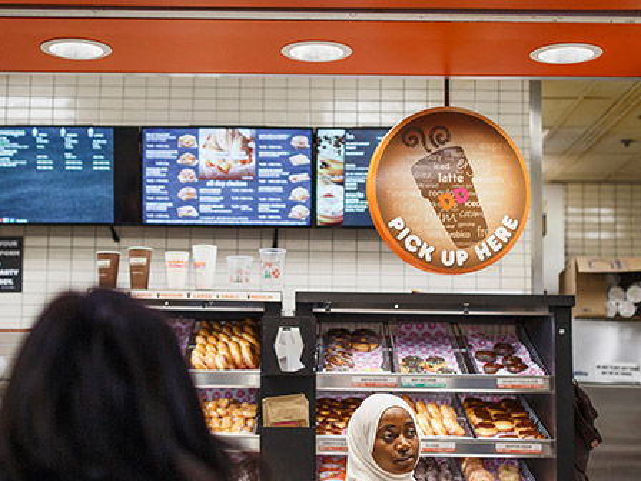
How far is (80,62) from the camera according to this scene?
13.1 feet

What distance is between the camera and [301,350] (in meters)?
4.89

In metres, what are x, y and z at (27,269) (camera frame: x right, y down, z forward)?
(-1.97, 0.20, 7.21)

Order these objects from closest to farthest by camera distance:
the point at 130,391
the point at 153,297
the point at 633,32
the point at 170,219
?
the point at 130,391 < the point at 633,32 < the point at 153,297 < the point at 170,219

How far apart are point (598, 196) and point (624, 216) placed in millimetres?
325

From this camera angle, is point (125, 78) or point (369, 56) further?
point (125, 78)

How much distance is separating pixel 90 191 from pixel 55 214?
279 mm

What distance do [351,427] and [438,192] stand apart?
102cm

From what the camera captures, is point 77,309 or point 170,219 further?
point 170,219

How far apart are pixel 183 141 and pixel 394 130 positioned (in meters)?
2.75

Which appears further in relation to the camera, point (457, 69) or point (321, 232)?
point (321, 232)

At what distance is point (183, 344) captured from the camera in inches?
208

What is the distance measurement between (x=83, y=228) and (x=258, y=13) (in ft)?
13.2

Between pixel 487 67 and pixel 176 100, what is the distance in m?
3.60

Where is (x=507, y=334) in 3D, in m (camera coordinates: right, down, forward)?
(0.93, 0.47, 5.47)

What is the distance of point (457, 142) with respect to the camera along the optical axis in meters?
4.52

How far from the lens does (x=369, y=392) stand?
17.5 feet

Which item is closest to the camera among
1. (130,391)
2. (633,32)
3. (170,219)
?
(130,391)

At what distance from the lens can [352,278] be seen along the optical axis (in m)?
7.27

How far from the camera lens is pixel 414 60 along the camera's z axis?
4.01m

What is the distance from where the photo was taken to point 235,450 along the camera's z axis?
4948mm

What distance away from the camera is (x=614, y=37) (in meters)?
3.78

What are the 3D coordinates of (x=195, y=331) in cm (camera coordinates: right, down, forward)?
(-62, 45, 535)
